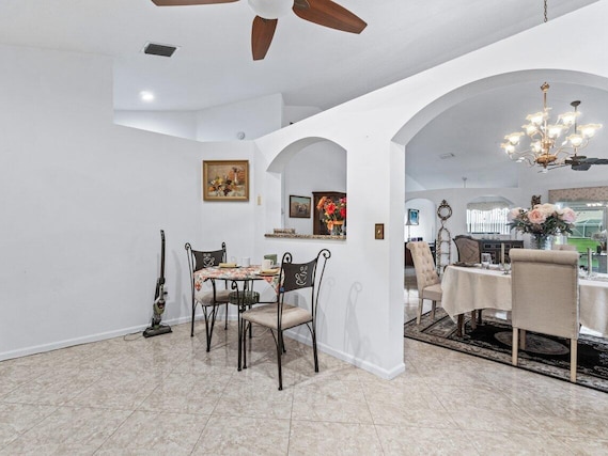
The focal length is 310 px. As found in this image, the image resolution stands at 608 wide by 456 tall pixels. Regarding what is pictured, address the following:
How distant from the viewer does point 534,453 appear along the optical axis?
163 centimetres

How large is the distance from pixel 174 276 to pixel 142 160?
137cm

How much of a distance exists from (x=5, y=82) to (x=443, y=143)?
7.06 meters

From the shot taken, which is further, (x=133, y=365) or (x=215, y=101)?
(x=215, y=101)

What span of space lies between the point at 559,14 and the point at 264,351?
13.9 ft

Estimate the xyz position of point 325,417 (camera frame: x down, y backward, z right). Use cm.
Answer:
(116, -188, 13)

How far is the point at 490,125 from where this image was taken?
19.4 ft

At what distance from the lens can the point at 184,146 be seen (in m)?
3.61

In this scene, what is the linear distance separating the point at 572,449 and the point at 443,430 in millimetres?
615

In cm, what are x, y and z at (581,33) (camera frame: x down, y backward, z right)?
(-94, -155, 134)

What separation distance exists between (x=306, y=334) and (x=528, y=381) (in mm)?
1804

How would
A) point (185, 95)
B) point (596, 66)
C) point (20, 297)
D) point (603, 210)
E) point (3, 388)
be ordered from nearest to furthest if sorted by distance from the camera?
point (596, 66) < point (3, 388) < point (20, 297) < point (185, 95) < point (603, 210)

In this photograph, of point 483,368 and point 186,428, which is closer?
point 186,428

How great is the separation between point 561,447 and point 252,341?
2.34 meters

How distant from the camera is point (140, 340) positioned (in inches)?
120

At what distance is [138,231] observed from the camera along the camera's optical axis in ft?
10.8

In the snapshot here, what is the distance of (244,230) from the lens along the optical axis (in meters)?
3.75

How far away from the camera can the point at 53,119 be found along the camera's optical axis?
2.78 m

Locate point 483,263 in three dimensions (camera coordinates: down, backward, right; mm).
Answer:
(391, -3509, 1985)

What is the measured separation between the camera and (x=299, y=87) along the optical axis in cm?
431

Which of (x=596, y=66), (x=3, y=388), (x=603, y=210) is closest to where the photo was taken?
(x=596, y=66)

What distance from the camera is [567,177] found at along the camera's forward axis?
6.71m

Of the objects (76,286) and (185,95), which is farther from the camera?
(185,95)
